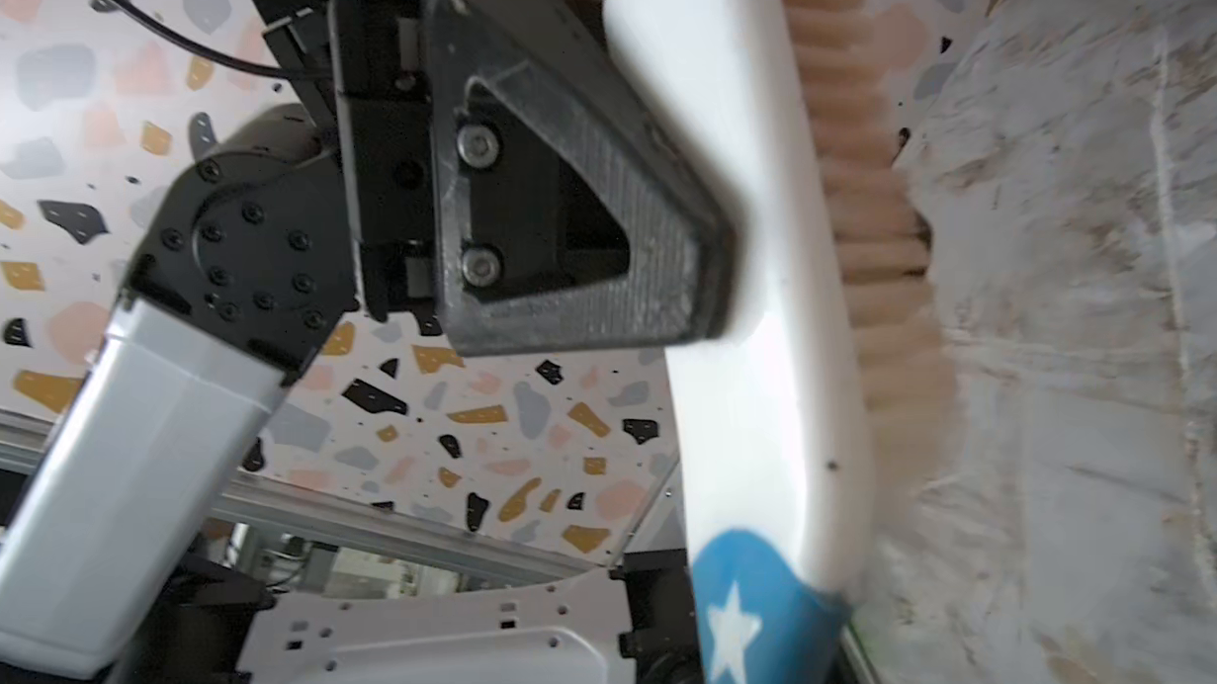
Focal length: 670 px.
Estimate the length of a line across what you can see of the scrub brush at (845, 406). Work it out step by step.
Physical size ~ 3.8 cm
Edges: (678, 425), (952, 395)
Apparent size = sqrt((952 - 678)**2 + (425 - 395)**2) = 276 px
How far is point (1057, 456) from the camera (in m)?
0.35
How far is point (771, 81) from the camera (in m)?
0.08
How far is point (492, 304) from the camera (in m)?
0.13
